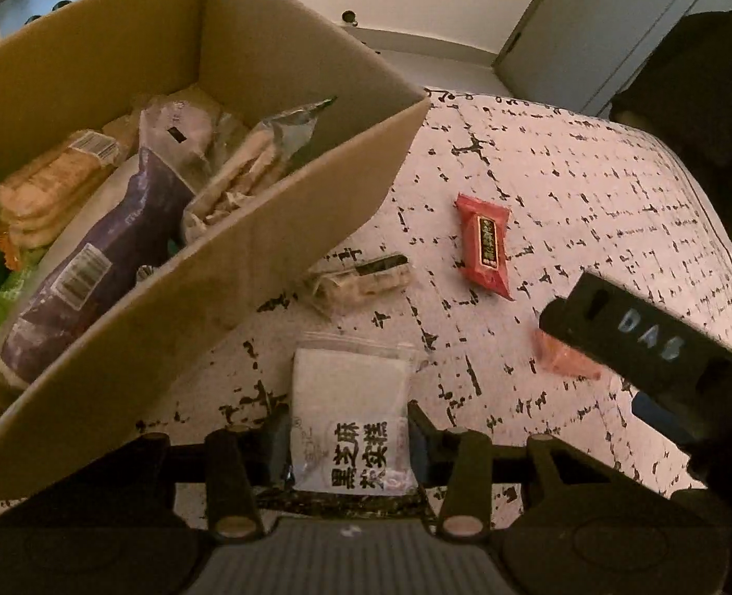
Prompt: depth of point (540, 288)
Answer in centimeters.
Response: 22.3 centimeters

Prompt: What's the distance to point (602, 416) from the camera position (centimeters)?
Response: 19.6 centimeters

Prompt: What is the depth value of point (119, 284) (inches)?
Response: 4.8 inches

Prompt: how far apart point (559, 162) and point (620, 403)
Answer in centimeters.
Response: 20.1 centimeters

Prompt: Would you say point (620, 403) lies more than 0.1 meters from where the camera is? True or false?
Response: True

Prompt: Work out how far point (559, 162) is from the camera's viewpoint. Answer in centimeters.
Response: 28.9 centimeters

